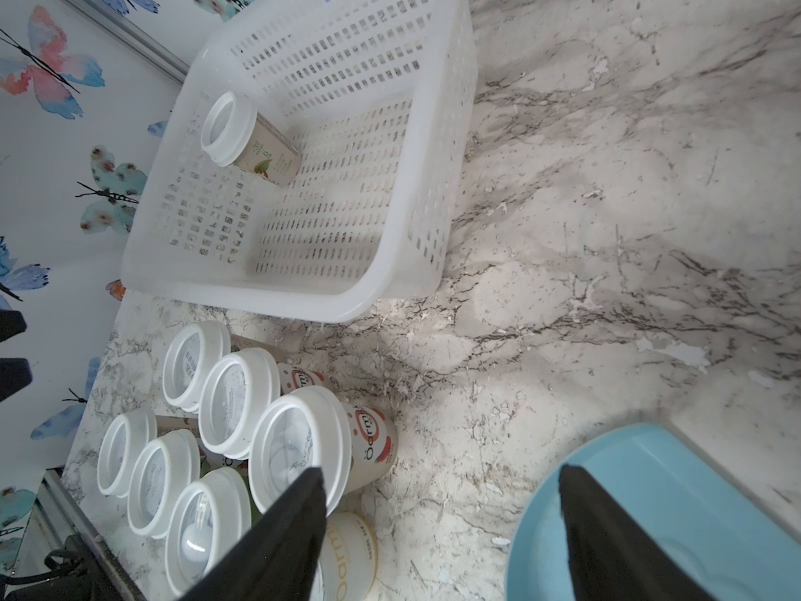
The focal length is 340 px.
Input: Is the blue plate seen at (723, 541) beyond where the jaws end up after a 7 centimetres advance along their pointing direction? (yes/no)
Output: No.
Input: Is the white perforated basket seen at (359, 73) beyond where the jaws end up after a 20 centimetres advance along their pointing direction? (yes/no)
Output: Yes.
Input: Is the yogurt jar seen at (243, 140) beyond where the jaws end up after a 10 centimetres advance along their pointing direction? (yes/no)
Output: Yes.
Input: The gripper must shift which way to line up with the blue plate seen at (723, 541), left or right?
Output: Right for the blue plate seen at (723, 541).
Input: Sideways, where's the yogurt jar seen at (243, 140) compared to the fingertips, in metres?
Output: Just about 0.190 metres left.
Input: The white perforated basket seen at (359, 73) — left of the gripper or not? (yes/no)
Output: Yes.
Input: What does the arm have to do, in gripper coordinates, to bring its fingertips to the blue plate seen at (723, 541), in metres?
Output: The hand-frame displacement from the fingertips to the blue plate seen at (723, 541) is 0.128 metres right, 0.069 metres down and 0.027 metres forward.
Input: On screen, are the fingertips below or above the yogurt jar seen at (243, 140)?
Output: In the 2D image, the fingertips are below the yogurt jar seen at (243, 140).
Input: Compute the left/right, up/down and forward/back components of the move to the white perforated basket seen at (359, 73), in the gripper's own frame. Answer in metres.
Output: Move the gripper 0.077 metres left, 0.124 metres up and 0.330 metres forward.
